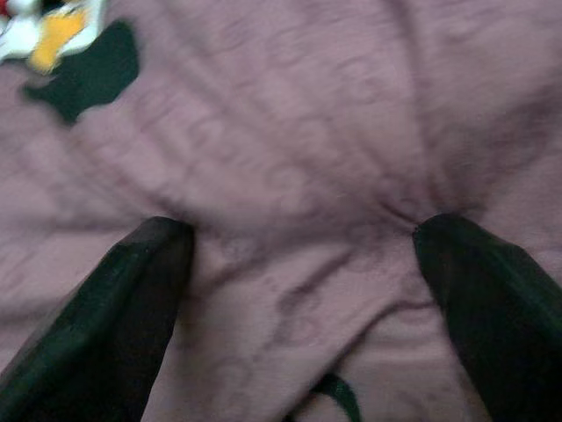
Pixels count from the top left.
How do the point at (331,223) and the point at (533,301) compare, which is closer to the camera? the point at (533,301)
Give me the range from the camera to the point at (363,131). around 9.0 centimetres
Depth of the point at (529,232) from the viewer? around 8.4 centimetres
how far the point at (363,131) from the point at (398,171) around 1.3 centimetres
